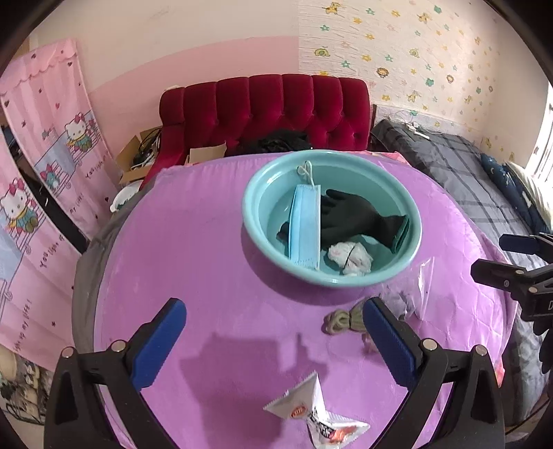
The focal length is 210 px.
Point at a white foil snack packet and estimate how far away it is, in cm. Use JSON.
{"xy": [304, 409], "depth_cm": 17.6}
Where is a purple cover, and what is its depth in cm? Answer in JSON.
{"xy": [252, 337], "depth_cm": 27.1}
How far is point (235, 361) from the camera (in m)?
0.250
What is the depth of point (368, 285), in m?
0.214
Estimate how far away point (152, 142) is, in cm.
102.7
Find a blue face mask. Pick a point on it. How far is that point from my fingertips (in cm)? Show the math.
Where the fingertips would meet: pixel (272, 294), depth ≈ 13.1 cm
Blue face mask: pixel (304, 236), depth ≈ 32.1 cm
Forward = object depth - fingertip depth = 32.1 - 13.1 = 19.0 cm
Right of the fingertips ≈ 4.8 cm
Down from the fingertips ≈ -3.9 cm
Straight-line distance = sqrt(forward^2 + right^2 + down^2) = sqrt(19.0^2 + 4.8^2 + (-3.9)^2) = 20.0 cm
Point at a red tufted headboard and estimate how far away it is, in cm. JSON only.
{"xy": [237, 111], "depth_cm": 99.7}
